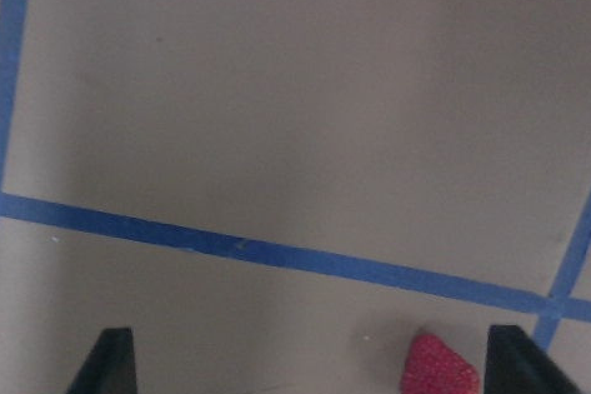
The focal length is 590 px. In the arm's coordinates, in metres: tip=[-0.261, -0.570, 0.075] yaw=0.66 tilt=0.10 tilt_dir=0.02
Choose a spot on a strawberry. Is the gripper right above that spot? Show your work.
Strawberry: at (437, 383)
Where the gripper would land: (281, 245)
Offset right in the image ≈ 0.059 m
Offset up in the image ≈ -0.051 m
Image right, in the arm's axes = (cos(yaw), sin(yaw)) = (cos(0.66), sin(0.66)) = (0.790, 0.613)
Image up, in the arm's axes = (-sin(yaw), cos(yaw)) = (-0.613, 0.790)
Move = offset right × image right + offset up × image up = 0.059 × (0.790, 0.613) + (-0.051) × (-0.613, 0.790) = (0.078, -0.004) m
Goal = tip + move = (-0.261, -0.570) + (0.078, -0.004) = (-0.183, -0.574) m
Distance to move = √(0.078² + (-0.004)²) = 0.078 m
Lined up (within 0.02 m)? 0.078 ≥ 0.02, so no
